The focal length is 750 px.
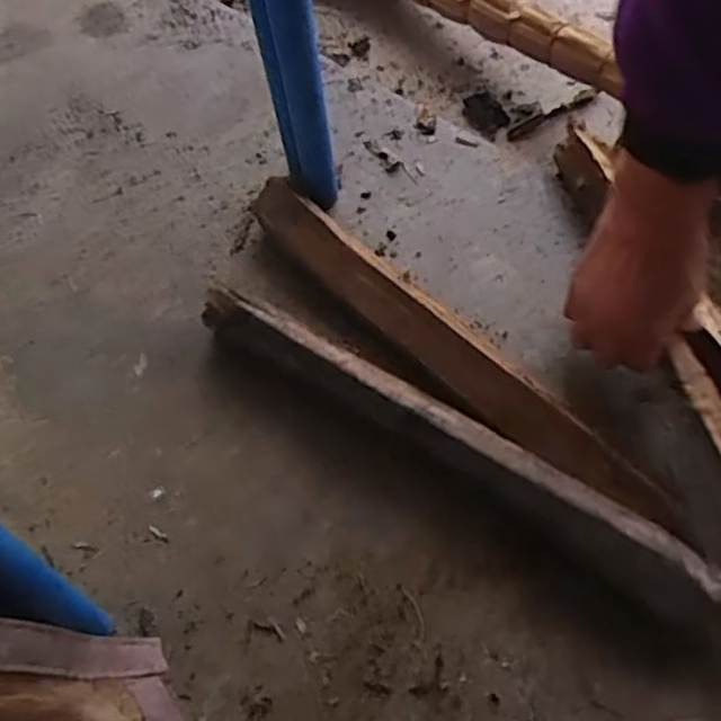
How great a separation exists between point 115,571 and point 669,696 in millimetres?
365

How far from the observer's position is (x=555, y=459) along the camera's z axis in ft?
1.66

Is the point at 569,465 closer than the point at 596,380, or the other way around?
the point at 569,465

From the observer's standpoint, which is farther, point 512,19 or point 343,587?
point 512,19

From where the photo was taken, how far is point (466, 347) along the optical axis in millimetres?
538

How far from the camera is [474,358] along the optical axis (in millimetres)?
536

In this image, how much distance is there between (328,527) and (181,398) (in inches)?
5.52

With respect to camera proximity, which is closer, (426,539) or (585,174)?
(426,539)

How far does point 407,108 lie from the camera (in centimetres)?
66.5

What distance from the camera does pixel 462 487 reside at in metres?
0.51

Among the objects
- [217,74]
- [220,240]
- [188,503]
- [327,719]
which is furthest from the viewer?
[217,74]

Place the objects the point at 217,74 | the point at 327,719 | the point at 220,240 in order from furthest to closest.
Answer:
the point at 217,74 → the point at 220,240 → the point at 327,719

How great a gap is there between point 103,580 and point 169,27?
0.49 meters

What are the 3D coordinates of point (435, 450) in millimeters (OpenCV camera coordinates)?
(52, 62, 521)

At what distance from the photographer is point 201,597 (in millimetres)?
489

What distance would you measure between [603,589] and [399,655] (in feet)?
0.46

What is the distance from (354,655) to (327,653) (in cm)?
1.7

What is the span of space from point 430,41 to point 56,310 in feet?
1.39

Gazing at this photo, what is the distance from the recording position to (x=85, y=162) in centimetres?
62.0

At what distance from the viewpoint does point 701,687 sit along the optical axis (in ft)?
1.57

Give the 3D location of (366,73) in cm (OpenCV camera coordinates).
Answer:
(0.6, -26.2, 68.6)

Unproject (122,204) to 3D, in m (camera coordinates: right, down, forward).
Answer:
(-0.192, -0.126, 0.606)

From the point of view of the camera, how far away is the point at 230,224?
603 millimetres
